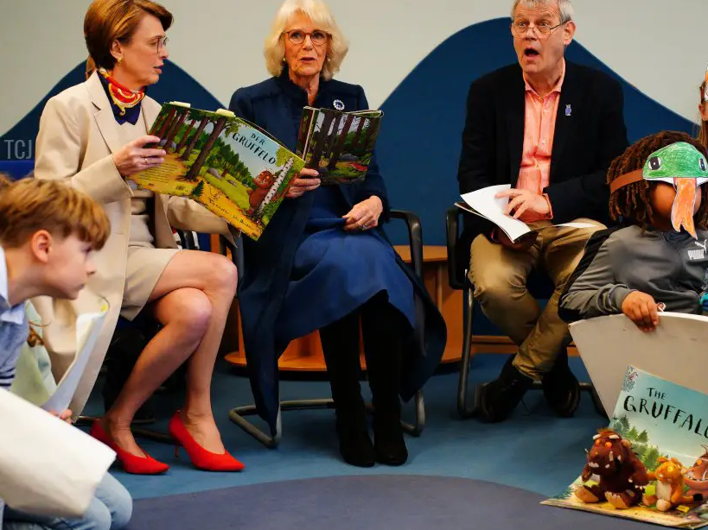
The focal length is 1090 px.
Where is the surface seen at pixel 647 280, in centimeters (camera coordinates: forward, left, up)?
(304, -82, -4)

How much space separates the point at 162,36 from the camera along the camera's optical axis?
3.39 m

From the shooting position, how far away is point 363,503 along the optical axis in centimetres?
292

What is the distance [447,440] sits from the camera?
357 cm

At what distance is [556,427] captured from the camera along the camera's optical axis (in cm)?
371

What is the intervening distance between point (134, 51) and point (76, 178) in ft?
1.58

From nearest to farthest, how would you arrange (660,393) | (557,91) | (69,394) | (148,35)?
(69,394)
(660,393)
(148,35)
(557,91)

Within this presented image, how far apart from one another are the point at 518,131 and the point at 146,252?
56.0 inches

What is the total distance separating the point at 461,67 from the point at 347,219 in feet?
5.80

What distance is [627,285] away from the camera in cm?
306

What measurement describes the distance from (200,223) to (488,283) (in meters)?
0.99

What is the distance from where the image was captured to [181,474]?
3228 millimetres

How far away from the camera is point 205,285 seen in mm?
3309

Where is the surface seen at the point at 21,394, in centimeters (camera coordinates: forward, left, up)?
(240, 73, -29)

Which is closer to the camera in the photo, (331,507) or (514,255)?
(331,507)

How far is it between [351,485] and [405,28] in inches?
104

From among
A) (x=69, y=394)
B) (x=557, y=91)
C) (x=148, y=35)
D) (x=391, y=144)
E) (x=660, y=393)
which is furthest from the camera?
(x=391, y=144)

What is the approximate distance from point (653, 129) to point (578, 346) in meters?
2.08

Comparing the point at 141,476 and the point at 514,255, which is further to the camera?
the point at 514,255

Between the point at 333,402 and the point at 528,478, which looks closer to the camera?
the point at 528,478

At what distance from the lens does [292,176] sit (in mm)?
3253

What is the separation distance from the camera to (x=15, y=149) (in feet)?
18.8

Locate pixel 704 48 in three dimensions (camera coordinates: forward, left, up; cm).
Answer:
(471, -151, 94)
